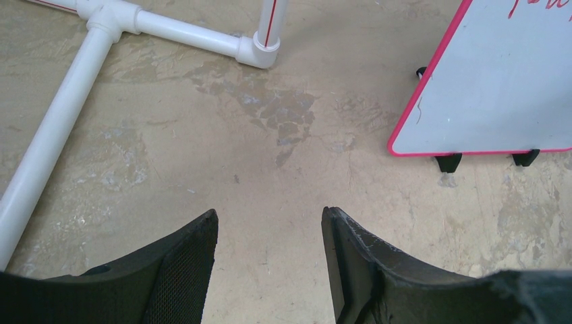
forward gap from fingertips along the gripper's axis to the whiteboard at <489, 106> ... 0.203 m.
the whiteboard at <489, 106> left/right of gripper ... Right.
